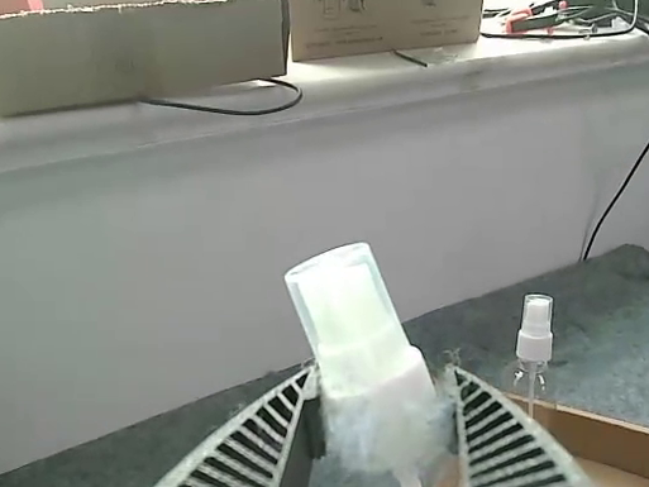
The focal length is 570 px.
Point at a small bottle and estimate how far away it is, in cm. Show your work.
Position in the image: (525, 380)
Edges: (524, 398), (531, 293)
Size in the image = sqrt((531 - 524)**2 + (398 - 293)**2) = 105 px
True size ~ 7.4 cm
Depth = focal length * true size / size in the image = 570 * 7.4 / 105 = 40.2 cm
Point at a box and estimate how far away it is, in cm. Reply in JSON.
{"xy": [643, 468], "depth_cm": 42.1}
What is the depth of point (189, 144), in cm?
41.1
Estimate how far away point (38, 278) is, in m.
0.398
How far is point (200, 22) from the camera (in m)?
0.329
